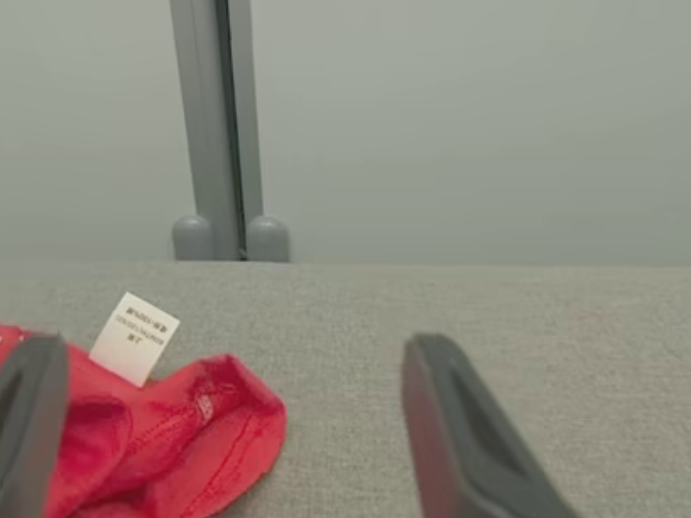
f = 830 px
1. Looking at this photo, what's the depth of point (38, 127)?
Approximately 75.1 cm
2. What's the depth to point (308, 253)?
Approximately 79.9 cm
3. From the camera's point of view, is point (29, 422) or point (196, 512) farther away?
Point (196, 512)
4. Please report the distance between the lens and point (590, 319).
Approximately 39.9 cm
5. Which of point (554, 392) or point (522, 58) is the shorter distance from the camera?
Point (554, 392)
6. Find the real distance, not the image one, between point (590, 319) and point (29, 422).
Approximately 34.6 cm
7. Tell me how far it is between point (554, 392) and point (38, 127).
Approximately 57.9 cm
